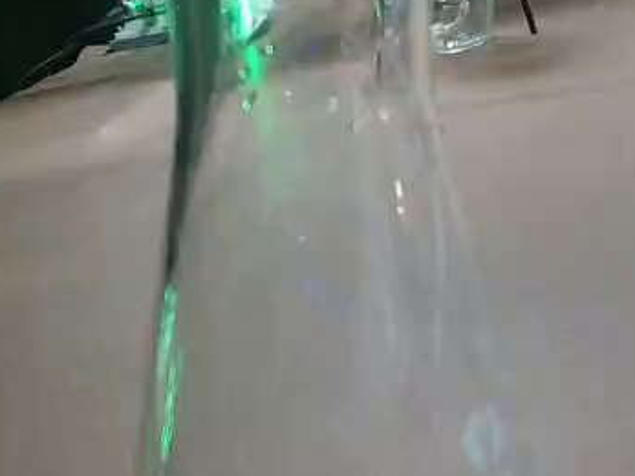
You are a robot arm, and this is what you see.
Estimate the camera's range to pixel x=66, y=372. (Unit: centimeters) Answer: 30.5
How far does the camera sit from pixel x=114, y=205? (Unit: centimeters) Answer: 49.1
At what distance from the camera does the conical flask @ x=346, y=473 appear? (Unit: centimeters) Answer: 19.8
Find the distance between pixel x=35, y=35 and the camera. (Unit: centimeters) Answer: 113.0
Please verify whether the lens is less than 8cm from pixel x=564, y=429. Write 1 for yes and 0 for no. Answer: 0
